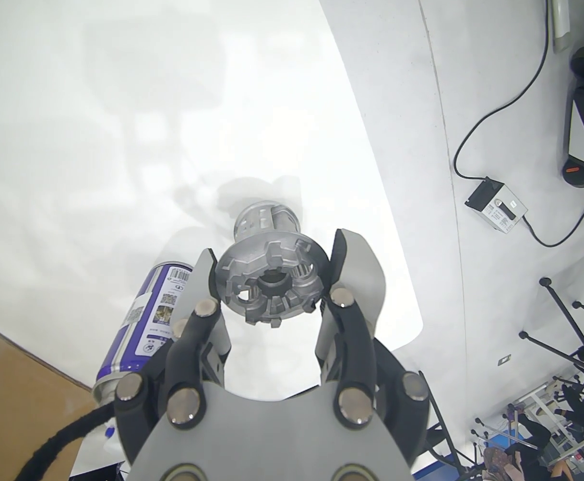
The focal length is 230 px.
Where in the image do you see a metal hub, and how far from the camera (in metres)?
[268,286], 0.110 metres

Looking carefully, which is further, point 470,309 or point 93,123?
point 470,309

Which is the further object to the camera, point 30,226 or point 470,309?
point 470,309

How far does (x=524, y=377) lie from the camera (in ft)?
6.075

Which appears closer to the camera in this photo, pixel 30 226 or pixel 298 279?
pixel 298 279

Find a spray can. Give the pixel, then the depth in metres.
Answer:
[144, 315], 0.120 metres

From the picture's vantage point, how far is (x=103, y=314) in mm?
187

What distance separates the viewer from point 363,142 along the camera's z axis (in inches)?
5.82

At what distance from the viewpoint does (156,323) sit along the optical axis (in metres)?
0.119

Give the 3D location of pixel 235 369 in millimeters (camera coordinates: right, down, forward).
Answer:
(-65, 149, 262)

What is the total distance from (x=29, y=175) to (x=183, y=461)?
176 mm

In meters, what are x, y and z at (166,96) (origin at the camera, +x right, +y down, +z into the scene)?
(-0.067, -0.077, 0.116)

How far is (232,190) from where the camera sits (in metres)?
0.150

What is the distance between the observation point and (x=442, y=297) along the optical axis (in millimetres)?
1219

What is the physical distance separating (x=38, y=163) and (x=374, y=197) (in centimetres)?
21.7

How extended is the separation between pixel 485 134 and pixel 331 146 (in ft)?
3.359

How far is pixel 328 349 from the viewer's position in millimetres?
85

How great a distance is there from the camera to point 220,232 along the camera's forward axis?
166 mm

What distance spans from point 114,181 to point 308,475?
0.541ft
